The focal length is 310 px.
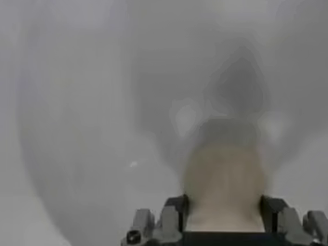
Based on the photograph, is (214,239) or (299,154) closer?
(214,239)

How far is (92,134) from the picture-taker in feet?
0.799

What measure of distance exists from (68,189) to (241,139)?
0.137 metres

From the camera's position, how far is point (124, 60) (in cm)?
24.1

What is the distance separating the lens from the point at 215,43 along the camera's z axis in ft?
0.783

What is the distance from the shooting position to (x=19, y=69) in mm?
228

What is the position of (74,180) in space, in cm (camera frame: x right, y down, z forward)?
(-6.5, 4.3, 24.1)

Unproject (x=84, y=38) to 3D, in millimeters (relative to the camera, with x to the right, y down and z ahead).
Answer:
(-57, -61, 236)

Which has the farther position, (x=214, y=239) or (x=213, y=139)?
(x=213, y=139)

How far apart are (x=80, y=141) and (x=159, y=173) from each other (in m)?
0.064

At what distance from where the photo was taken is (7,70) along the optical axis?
0.822 ft

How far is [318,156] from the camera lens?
24.2cm

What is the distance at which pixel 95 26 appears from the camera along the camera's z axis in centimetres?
23.6

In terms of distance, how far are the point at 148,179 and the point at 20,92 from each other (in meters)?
0.111

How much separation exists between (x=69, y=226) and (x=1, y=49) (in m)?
0.141

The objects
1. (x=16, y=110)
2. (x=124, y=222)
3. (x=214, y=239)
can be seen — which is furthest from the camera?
(x=124, y=222)

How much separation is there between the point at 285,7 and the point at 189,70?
0.295 ft

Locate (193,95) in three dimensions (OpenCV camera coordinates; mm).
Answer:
(24, -22, 243)

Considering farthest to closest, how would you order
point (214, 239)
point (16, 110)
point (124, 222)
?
point (124, 222) > point (16, 110) > point (214, 239)

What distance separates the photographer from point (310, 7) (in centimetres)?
23.0

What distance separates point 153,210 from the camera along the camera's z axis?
0.829 feet

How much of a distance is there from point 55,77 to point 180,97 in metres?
0.091

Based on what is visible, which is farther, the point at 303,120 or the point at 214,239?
the point at 303,120
